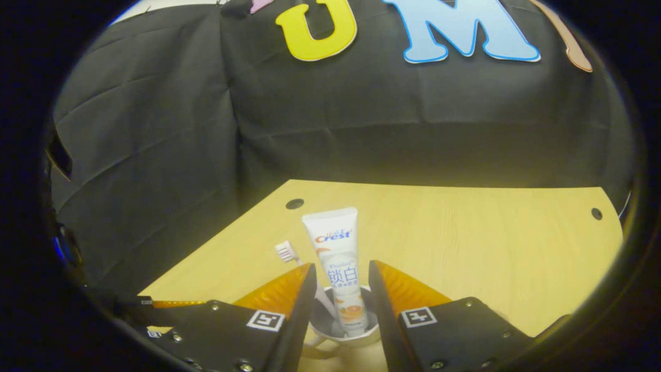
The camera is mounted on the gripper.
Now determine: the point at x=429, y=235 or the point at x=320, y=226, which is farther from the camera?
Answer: The point at x=429, y=235, it's more distant.
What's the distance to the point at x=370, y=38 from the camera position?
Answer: I'd estimate 0.403m.
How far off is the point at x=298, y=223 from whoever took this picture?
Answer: The depth is 0.473m.
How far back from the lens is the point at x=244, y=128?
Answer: Around 0.872m.
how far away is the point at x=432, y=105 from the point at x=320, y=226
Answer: The distance is about 0.455m.
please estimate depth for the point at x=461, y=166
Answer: It's about 0.438m away.
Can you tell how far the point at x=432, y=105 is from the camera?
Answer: Looks like 0.415m.
